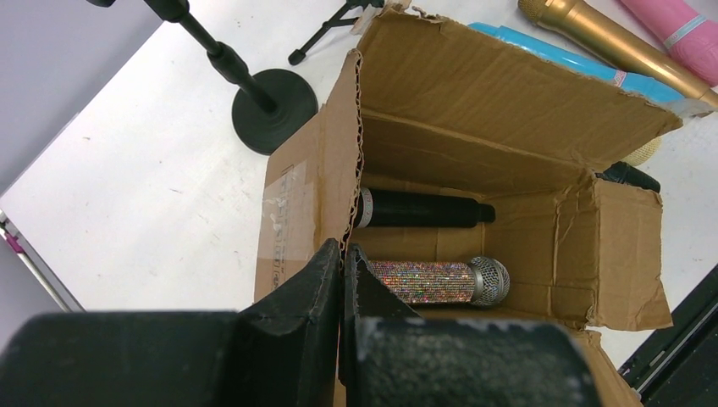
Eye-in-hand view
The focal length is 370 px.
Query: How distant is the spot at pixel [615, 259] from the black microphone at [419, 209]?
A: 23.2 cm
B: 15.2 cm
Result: B
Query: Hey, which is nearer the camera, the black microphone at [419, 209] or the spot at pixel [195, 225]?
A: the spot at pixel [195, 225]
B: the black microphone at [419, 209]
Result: B
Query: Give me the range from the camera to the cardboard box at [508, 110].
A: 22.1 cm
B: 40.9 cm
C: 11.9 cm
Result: A
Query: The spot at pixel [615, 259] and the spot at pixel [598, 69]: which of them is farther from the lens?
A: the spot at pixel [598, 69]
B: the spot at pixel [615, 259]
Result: A
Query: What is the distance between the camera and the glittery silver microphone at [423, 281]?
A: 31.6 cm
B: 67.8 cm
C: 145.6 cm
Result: A
